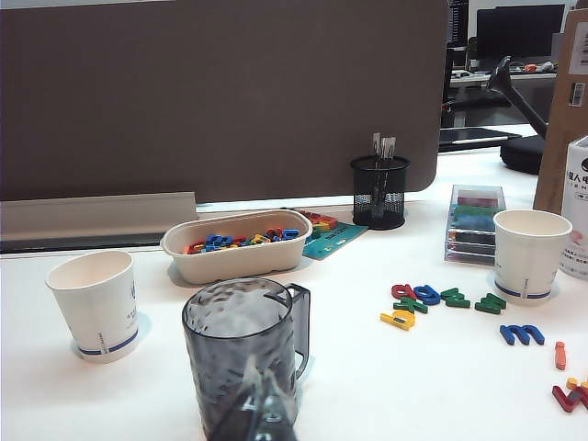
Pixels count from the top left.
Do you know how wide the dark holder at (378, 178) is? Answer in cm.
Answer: 7.6 centimetres
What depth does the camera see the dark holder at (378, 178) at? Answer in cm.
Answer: 62.8 centimetres
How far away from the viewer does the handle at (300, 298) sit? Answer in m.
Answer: 0.327 metres
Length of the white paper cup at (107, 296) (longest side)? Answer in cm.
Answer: 10.1 centimetres
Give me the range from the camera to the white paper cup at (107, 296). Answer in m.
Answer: 0.360 metres
